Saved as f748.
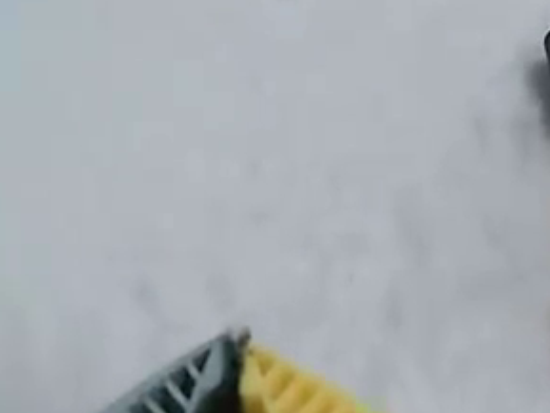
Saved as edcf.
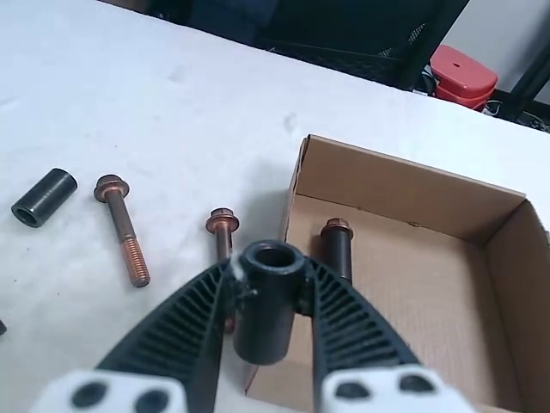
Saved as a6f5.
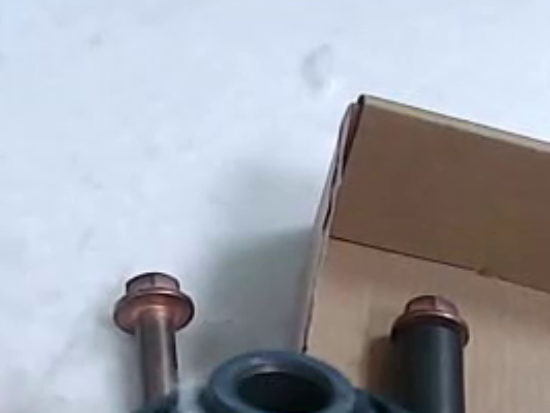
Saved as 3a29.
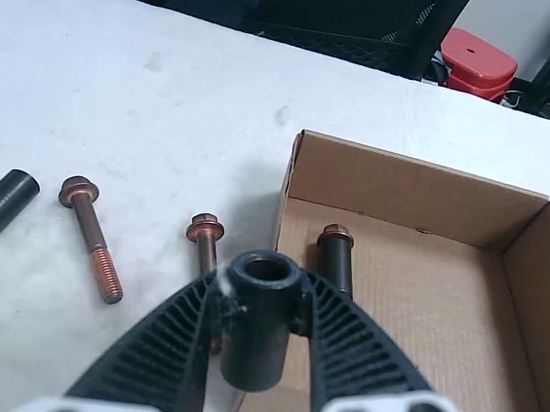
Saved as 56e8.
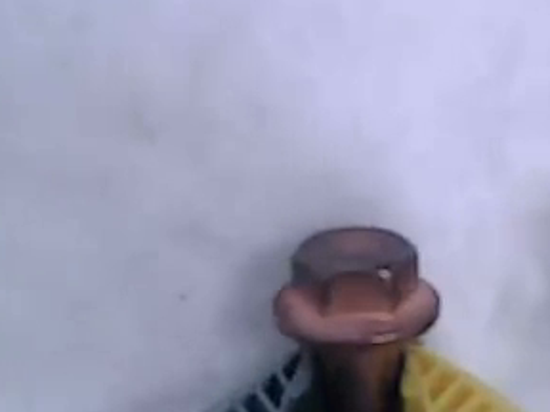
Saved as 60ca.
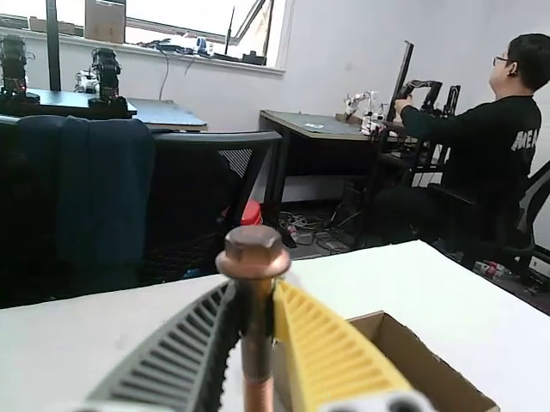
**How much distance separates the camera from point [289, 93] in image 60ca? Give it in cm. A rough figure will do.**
264 cm or so.

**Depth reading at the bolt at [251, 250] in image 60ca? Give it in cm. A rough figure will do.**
That's 12 cm.

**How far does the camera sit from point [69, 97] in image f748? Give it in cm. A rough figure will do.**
Looks like 33 cm.

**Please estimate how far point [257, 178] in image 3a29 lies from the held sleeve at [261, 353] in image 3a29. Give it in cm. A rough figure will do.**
Somewhere around 23 cm.

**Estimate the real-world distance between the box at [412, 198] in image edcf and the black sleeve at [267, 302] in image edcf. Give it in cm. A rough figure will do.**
Straight line: 24 cm.

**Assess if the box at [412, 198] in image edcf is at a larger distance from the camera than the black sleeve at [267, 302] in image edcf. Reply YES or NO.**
YES.

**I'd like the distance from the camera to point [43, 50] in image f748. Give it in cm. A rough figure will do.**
Depth: 35 cm.

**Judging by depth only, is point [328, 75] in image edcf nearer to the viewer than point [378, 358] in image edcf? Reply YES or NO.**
NO.

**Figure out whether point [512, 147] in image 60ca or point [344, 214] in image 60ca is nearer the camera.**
Point [512, 147] in image 60ca is nearer.

